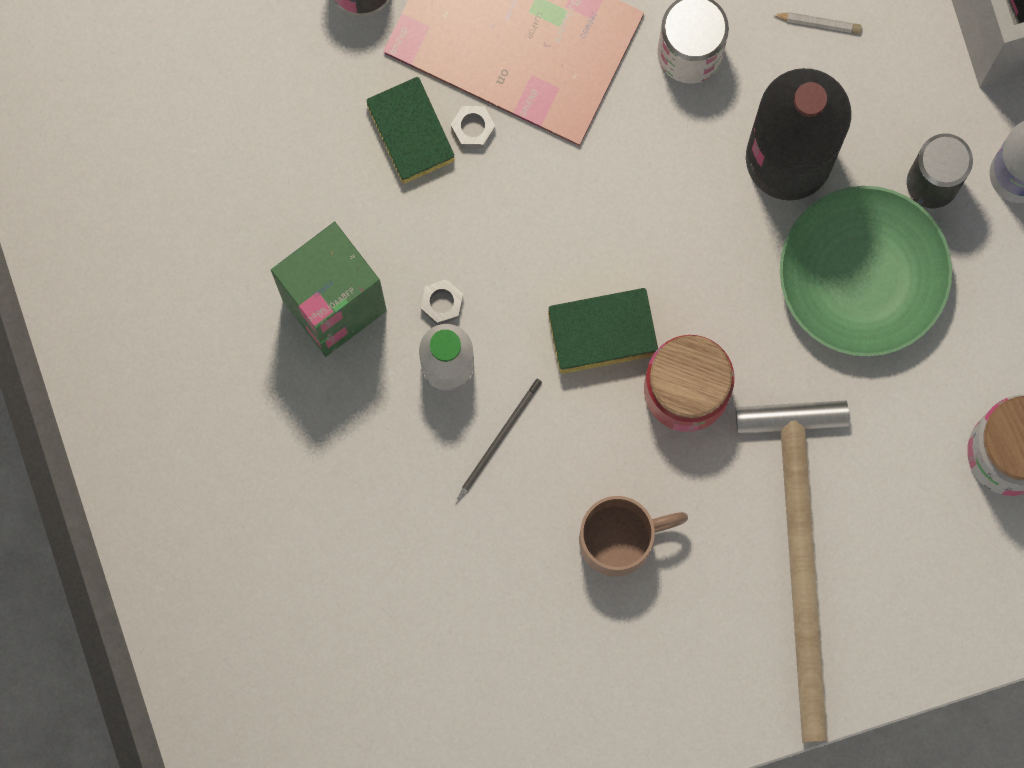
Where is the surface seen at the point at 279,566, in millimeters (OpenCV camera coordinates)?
(-230, 181, 4164)

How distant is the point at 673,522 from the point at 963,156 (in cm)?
45.3

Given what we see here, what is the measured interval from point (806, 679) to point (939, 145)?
538mm

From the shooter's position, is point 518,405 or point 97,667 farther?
point 518,405

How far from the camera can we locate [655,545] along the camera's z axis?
4.17 meters

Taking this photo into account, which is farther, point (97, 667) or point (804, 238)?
point (804, 238)

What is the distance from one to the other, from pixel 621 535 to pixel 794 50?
520 millimetres

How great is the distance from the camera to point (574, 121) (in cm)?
420.7

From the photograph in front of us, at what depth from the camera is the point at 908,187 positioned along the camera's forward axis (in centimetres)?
419.5

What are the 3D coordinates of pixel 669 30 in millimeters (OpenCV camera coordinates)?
(154, -345, 4105)

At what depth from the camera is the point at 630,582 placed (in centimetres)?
416.1

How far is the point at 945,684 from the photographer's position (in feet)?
13.61

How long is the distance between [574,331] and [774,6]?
0.39 m

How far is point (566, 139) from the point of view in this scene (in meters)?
4.21

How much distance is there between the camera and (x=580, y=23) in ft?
13.84

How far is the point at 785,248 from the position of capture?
416.1 centimetres
